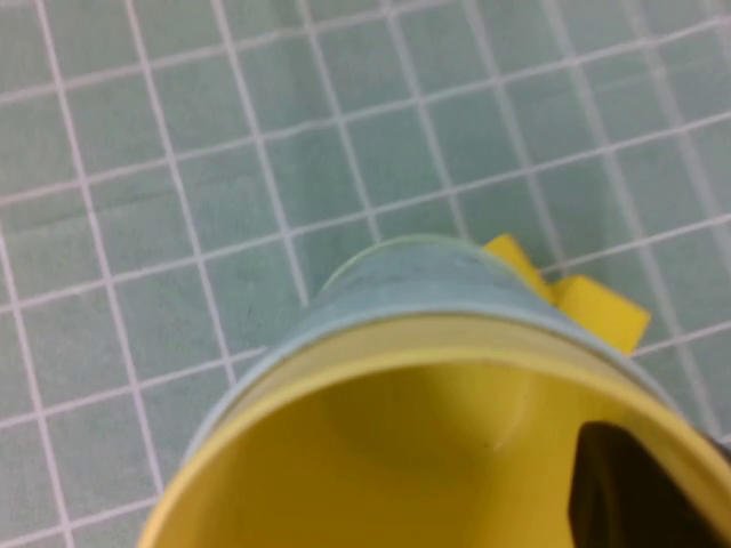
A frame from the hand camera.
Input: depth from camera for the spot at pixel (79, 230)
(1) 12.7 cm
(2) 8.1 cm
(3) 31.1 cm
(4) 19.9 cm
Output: (3) 31.1 cm
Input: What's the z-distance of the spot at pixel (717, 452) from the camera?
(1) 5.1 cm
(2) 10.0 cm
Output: (2) 10.0 cm
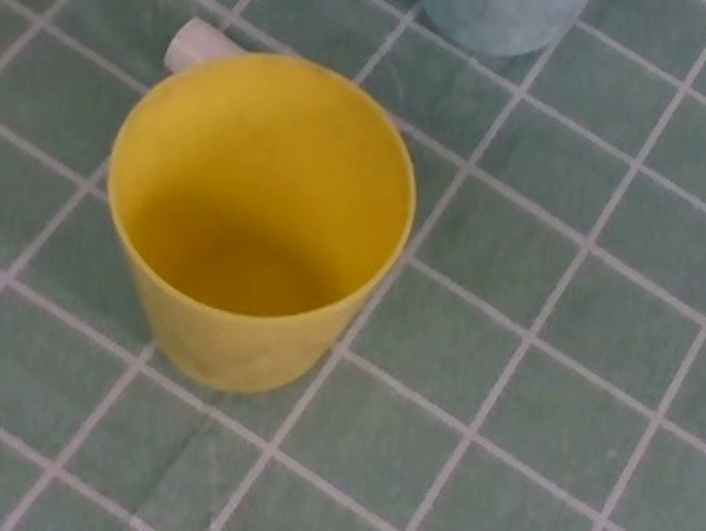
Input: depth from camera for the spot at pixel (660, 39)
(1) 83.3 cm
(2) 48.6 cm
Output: (2) 48.6 cm
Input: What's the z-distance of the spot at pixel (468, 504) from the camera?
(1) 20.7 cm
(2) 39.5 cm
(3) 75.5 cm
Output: (2) 39.5 cm
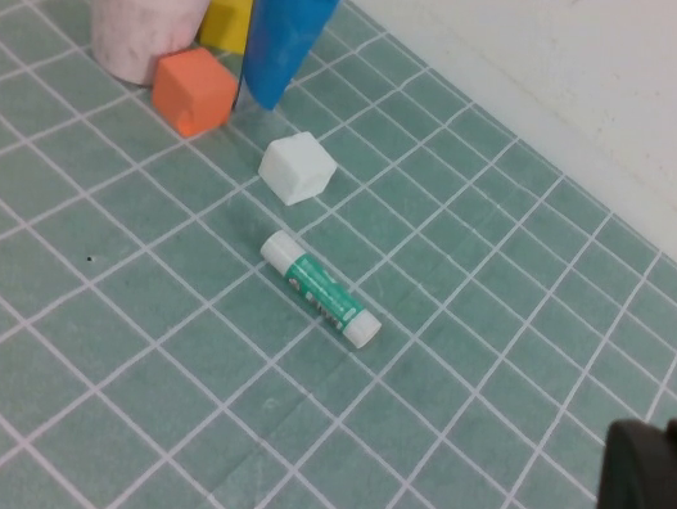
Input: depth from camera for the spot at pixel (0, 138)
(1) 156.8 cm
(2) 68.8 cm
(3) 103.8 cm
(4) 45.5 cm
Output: (4) 45.5 cm
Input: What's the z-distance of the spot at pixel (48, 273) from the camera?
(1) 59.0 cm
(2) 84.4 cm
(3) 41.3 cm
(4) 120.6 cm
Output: (3) 41.3 cm
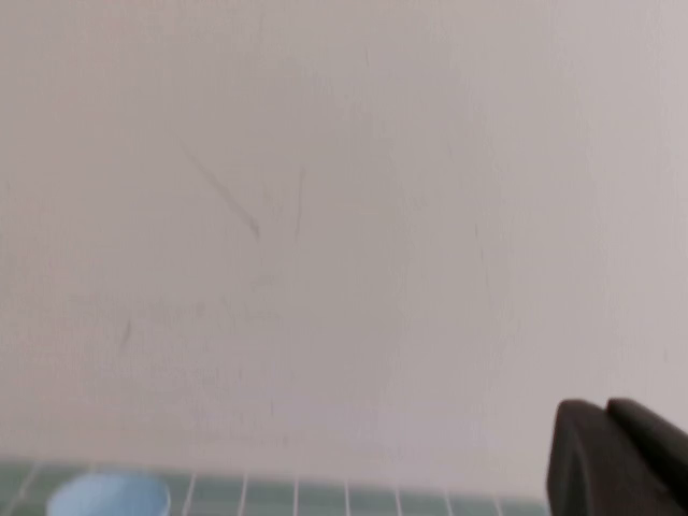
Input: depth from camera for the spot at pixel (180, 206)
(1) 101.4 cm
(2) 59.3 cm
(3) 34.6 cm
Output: (2) 59.3 cm
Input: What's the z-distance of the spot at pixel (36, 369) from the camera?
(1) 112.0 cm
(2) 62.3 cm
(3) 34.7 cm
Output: (2) 62.3 cm
